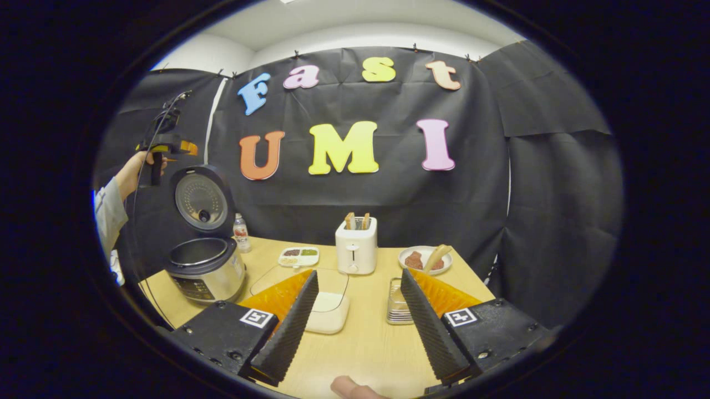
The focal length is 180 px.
Q1. Seen from the camera, which is farther off, the spot at [293, 214] or the white container at pixel [328, 312]?
A1. That's the spot at [293, 214].

Q2. Report the point-to-point distance between the white container at pixel [328, 312] and the spot at [356, 154].
A2. Around 29.6 in.

Q3. From where this photo was taken, how far away is the spot at [480, 241]?
A3. The spot at [480, 241] sits about 31.0 in away.

Q4. I'd like the distance from the camera to the spot at [357, 169].
A4. 33.1 in, roughly.

